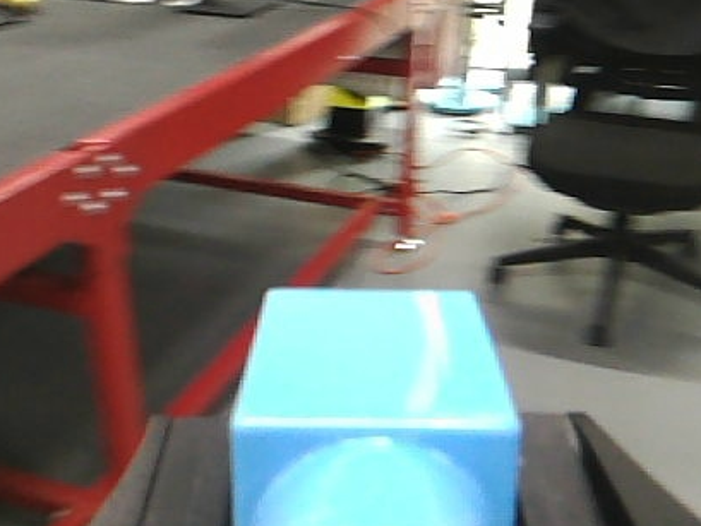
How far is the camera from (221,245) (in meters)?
2.44

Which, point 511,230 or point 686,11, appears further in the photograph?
point 511,230

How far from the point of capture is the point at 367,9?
5.961ft

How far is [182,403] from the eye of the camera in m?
1.56

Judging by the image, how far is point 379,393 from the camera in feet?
0.30

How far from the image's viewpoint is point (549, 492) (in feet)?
0.32

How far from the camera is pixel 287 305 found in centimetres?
11.0

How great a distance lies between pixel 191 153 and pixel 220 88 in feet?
0.41

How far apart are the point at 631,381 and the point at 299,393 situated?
1.86m

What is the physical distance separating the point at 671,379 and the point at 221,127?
3.716 ft

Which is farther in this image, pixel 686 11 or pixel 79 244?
pixel 686 11

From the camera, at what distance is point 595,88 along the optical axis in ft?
6.95

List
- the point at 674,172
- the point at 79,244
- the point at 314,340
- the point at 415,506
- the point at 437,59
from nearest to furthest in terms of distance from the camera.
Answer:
the point at 415,506
the point at 314,340
the point at 79,244
the point at 674,172
the point at 437,59

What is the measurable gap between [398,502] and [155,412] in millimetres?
1741

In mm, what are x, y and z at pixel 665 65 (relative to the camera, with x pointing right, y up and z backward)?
(752, 471, -2015)

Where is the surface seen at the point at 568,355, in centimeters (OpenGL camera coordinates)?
(49.4, -21.1, -192.7)

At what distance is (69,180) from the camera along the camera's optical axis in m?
1.01

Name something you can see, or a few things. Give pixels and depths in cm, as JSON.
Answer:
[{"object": "blue block", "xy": [377, 360], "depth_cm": 9.7}]
